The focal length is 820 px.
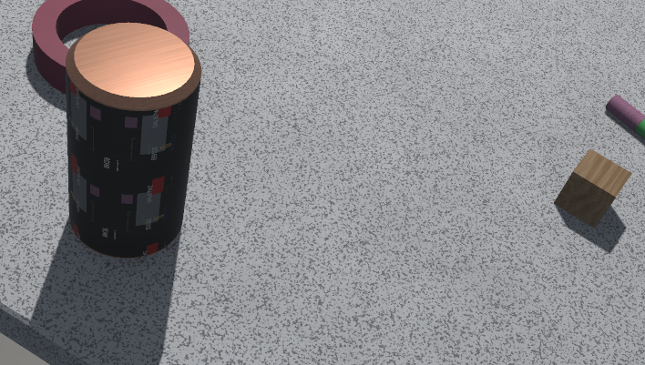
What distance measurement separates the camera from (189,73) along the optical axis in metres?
0.40

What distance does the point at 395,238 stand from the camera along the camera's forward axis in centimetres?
52.4

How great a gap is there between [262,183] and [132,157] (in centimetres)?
13.8

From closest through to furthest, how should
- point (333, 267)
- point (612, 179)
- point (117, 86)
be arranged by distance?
point (117, 86)
point (333, 267)
point (612, 179)

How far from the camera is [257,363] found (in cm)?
44.0

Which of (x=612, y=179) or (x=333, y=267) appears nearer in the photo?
(x=333, y=267)

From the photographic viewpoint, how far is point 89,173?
1.380 ft

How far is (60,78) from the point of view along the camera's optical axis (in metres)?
0.54

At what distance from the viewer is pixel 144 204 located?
435 mm

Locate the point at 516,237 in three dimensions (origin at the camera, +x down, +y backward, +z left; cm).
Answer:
(3.6, -54.7, -12.8)

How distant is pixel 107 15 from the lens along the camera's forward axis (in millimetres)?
608

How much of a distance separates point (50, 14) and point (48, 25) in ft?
0.04

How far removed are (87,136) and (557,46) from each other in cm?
45.9

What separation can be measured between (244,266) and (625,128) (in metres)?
0.35

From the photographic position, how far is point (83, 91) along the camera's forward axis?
15.17 inches

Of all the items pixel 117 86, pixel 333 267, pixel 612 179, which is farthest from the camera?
pixel 612 179

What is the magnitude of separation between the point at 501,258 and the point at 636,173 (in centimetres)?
15.9

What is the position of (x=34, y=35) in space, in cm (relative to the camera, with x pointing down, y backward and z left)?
(-9.9, -55.0, 19.4)

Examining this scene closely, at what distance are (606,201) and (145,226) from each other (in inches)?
12.00

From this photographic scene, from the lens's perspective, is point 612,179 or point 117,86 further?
point 612,179

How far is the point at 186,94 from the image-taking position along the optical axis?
0.40m

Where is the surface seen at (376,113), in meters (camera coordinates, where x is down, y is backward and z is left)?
(-0.051, -0.606, -0.040)
